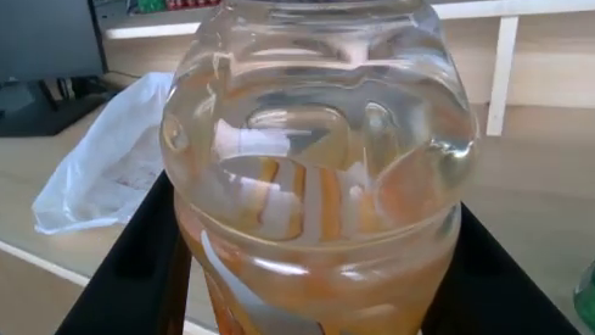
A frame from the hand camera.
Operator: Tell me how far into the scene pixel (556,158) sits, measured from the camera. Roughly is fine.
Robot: Pixel (556,158) sits about 0.51m away.
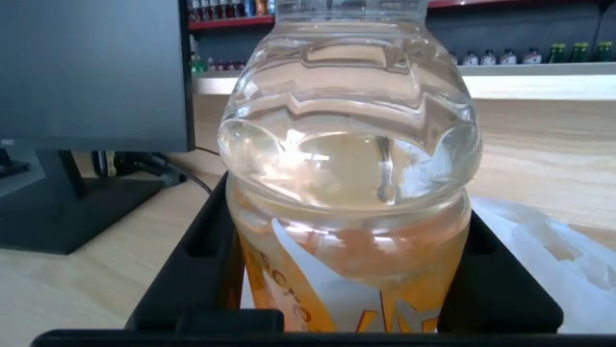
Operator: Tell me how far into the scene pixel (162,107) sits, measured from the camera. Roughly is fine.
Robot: Pixel (162,107) sits about 0.36m away.
